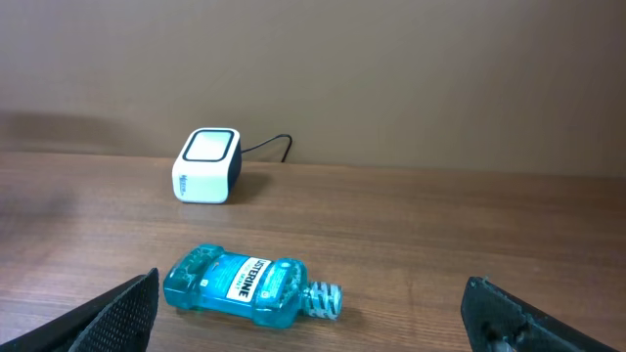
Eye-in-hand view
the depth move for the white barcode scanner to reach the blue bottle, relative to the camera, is closer
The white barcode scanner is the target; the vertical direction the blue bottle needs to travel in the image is up.
